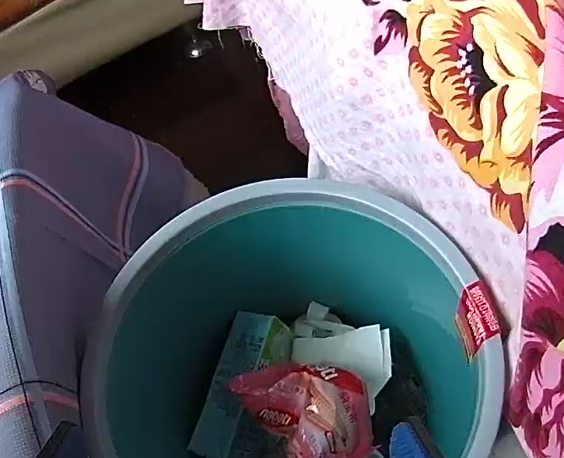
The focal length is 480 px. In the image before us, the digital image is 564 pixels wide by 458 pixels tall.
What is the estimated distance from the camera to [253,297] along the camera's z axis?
37.5 centimetres

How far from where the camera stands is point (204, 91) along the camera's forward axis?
1.06m

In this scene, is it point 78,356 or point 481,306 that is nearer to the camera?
point 481,306

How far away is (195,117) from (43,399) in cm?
88.7

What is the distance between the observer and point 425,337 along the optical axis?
325 mm

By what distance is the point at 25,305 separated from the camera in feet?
0.75

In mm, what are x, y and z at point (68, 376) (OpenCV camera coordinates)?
(-118, 79, 236)

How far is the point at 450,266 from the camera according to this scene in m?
0.25

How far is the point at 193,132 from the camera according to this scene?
3.289 feet

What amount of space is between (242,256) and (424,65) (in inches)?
7.23

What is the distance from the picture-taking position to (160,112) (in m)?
1.05

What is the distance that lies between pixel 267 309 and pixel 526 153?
266 millimetres

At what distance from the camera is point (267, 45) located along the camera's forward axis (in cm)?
41.9

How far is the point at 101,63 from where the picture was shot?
94.1 centimetres

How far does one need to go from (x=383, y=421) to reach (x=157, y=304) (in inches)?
7.97

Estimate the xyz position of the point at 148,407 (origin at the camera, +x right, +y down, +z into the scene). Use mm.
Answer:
(-91, 120, 299)

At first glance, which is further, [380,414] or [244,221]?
[380,414]

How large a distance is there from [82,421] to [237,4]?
0.40m

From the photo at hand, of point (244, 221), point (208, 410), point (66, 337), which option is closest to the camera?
point (66, 337)

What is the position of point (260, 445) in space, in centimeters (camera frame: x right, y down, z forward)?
(-1.5, 17.0, 34.9)

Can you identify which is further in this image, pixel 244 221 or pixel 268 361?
pixel 268 361

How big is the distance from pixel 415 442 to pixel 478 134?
146 mm

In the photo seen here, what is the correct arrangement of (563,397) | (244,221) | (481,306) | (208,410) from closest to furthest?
(563,397) < (481,306) < (244,221) < (208,410)
